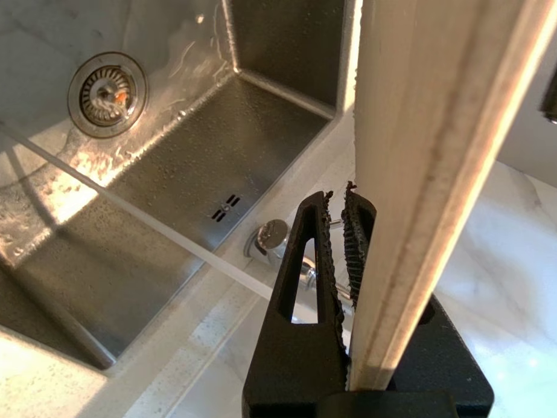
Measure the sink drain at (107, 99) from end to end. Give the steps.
Actual size ≈ 11.1 cm
Edge pixels: (107, 52), (107, 137)
Size in pixels = 137 - 52 = 85 px
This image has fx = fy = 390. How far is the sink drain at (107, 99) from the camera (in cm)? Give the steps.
Depth = focal length · actual size / size in pixels = 390 · 11.1 / 85 = 50.9 cm
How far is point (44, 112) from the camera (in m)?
0.446
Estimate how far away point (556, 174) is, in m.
0.707
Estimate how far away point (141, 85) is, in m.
0.546
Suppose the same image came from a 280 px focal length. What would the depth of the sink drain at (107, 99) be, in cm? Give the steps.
Depth = focal length · actual size / size in pixels = 280 · 11.1 / 85 = 36.6 cm
